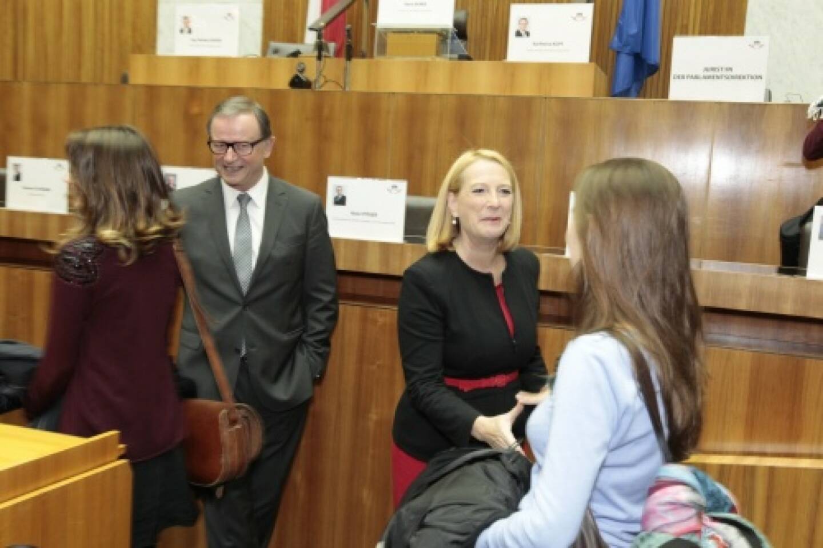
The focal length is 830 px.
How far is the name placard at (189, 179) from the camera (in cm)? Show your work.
Edges: (162, 171), (216, 174)
Physical size across the view ≈ 21.0 cm
Apparent size = √((216 - 162)² + (174 - 171)²) = 54 px
Depth = focal length · physical size / apparent size = 830 · 21.0 / 54 = 322.8 cm
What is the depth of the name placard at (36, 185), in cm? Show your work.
Edges: (5, 185), (68, 185)
Physical size across the view ≈ 25.4 cm
Apparent size = 68 - 5 = 63 px
Depth = focal length · physical size / apparent size = 830 · 25.4 / 63 = 334.6 cm
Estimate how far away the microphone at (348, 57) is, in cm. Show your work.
Edges: (349, 24), (347, 90)
Physical size across the view ≈ 31.8 cm
Apparent size = √((349 - 347)² + (90 - 24)²) = 66 px
Depth = focal length · physical size / apparent size = 830 · 31.8 / 66 = 399.9 cm
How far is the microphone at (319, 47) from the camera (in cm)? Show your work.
Edges: (319, 28), (319, 66)
Physical size across the view ≈ 18.1 cm
Apparent size = 66 - 28 = 38 px
Depth = focal length · physical size / apparent size = 830 · 18.1 / 38 = 395.3 cm
